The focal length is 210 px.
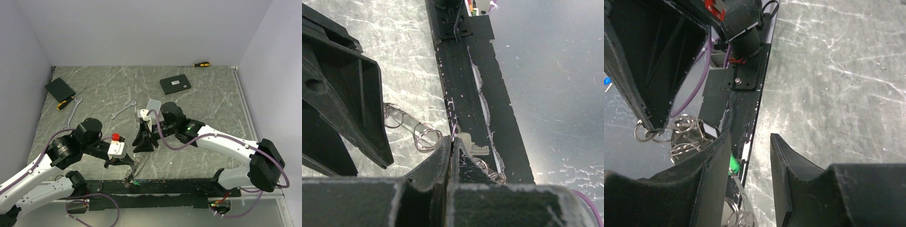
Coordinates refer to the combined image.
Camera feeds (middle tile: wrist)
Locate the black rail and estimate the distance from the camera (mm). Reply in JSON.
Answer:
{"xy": [462, 85], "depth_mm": 406}

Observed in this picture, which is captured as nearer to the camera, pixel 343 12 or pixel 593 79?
pixel 593 79

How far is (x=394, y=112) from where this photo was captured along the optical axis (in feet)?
1.294

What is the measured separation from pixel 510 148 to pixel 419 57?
0.252 metres

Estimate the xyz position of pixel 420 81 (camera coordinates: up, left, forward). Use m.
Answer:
(0.062, 0.062, 0.414)

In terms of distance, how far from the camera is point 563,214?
30 mm

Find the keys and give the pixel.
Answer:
[472, 145]

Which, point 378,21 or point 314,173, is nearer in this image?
point 314,173

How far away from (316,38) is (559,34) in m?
0.462

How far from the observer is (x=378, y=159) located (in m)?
0.153

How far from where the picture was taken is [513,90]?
0.399 meters

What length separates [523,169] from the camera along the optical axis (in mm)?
348

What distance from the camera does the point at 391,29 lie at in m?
0.458

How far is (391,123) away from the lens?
1.270ft

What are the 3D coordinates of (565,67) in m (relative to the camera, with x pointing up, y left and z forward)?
(0.092, -0.226, 0.413)

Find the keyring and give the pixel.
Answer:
[454, 130]

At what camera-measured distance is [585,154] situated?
0.354m

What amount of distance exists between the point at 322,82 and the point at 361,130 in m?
0.041

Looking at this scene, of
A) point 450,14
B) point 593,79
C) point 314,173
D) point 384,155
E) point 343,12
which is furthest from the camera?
point 343,12
